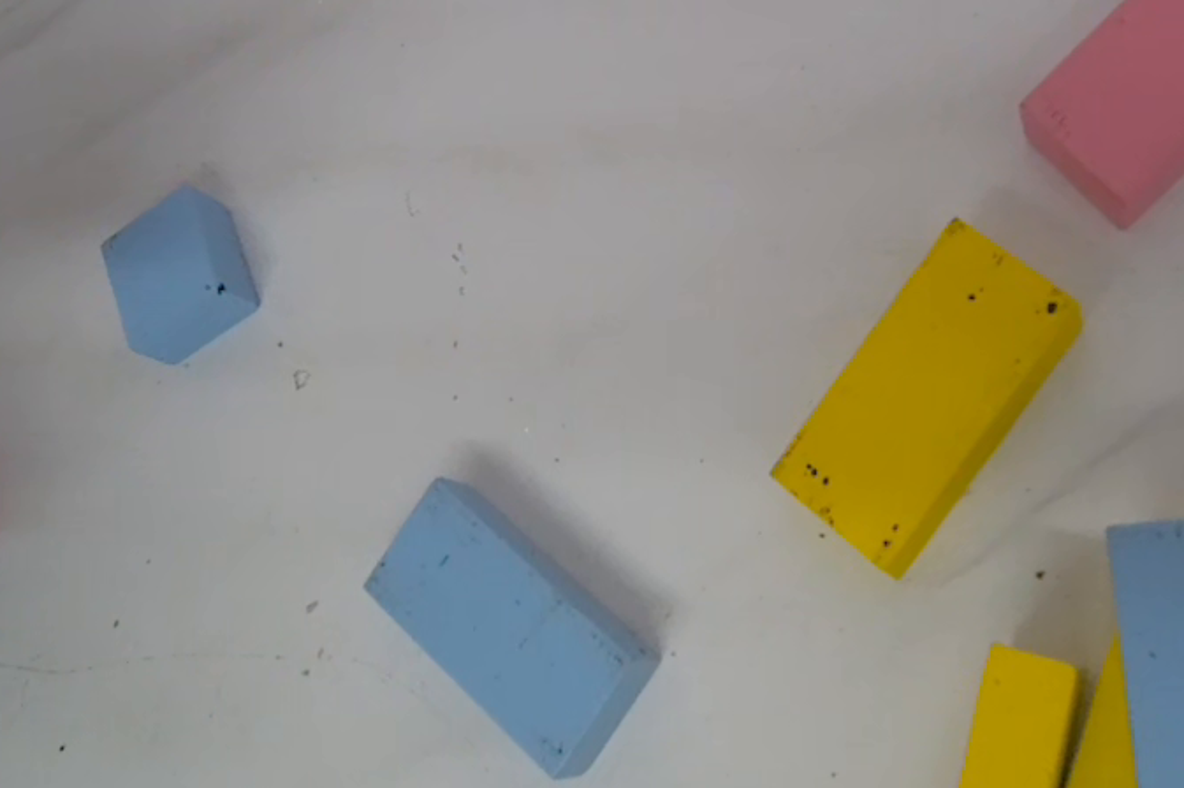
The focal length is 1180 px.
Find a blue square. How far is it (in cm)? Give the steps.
Position in the image: (175, 259)
Opposite edges: (153, 206), (203, 347)
Span in pixels = sqrt((203 - 153)^2 + (347 - 206)^2) = 150 px
True span ≈ 3.6 cm
Distance from the camera = focal length * true span / span in pixels = 1180 * 3.6 / 150 = 28.3 cm
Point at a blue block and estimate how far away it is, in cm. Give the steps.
Position in the image: (491, 611)
Opposite edges: (402, 532), (616, 725)
Span in pixels = sqrt((616 - 402)^2 + (725 - 532)^2) = 288 px
True span ≈ 6.3 cm
Distance from the camera = focal length * true span / span in pixels = 1180 * 6.3 / 288 = 25.8 cm
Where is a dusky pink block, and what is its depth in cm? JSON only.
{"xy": [1160, 83], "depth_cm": 22.6}
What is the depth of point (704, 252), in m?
0.265
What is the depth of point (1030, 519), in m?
0.232
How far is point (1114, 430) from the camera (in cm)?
23.0
